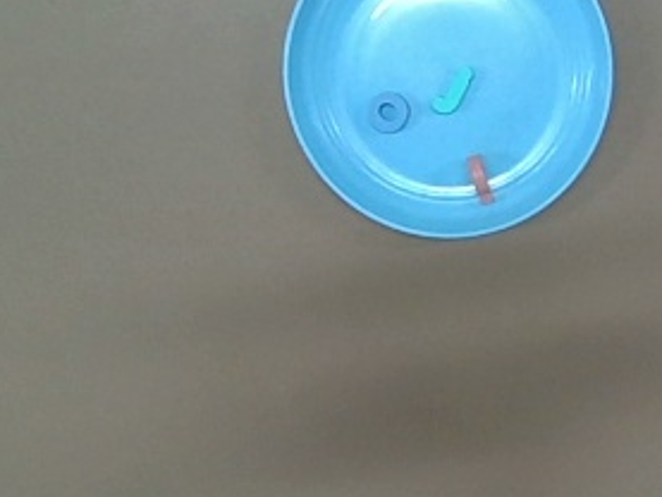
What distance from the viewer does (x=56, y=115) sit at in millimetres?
615

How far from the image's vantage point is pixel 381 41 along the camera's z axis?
1.880ft

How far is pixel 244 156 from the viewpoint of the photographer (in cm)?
60.6

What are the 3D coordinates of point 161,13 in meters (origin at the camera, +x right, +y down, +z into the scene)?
(-0.101, -0.144, 0.592)

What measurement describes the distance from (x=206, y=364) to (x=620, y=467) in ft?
0.96

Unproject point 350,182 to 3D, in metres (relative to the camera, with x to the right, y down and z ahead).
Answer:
(0.013, -0.041, 0.584)

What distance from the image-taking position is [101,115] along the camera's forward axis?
0.61 m

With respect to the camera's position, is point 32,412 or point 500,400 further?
point 32,412

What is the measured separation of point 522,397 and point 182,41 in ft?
1.04

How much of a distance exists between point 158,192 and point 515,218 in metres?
0.23

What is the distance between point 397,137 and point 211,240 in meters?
0.14

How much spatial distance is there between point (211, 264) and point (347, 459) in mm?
163

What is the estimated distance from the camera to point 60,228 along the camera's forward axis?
63.3cm

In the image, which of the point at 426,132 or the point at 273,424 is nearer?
the point at 426,132

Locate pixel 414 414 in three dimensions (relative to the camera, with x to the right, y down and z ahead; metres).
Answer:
(0.058, 0.113, 0.633)

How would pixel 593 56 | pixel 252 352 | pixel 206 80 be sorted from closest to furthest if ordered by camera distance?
pixel 593 56 < pixel 206 80 < pixel 252 352

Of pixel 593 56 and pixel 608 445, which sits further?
pixel 608 445

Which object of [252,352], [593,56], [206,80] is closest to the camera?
[593,56]

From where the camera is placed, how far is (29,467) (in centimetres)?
67.6

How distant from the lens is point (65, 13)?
23.60 inches

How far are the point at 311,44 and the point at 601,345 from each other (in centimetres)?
27.1

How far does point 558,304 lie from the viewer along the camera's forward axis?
0.60m

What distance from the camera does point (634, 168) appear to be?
0.57 metres
